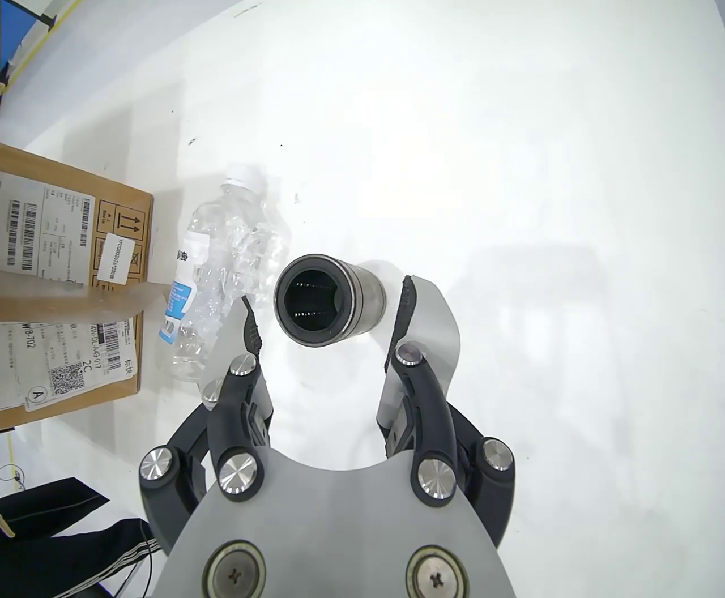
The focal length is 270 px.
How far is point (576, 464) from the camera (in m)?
0.15
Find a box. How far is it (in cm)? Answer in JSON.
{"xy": [56, 239], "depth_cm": 23.6}
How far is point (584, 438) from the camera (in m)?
0.15
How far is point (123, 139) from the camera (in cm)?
34.3
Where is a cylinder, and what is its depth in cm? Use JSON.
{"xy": [310, 287], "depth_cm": 17.4}
